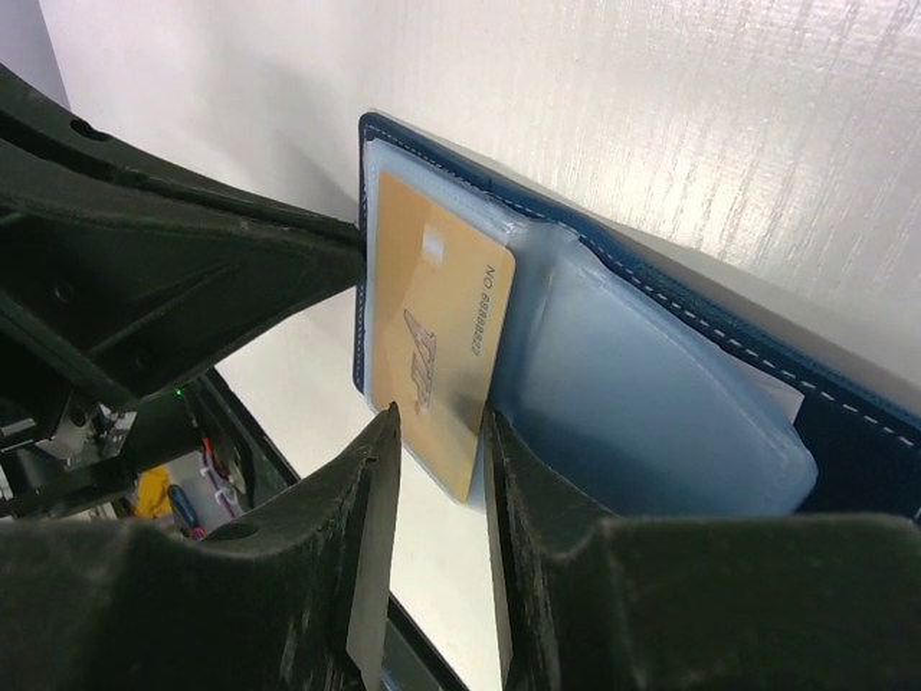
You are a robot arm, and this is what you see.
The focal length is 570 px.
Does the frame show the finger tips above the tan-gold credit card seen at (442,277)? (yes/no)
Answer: No
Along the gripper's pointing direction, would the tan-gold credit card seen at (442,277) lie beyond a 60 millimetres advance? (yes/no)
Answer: No
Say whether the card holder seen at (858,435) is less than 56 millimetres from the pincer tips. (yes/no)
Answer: No
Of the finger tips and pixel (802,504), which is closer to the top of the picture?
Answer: The finger tips
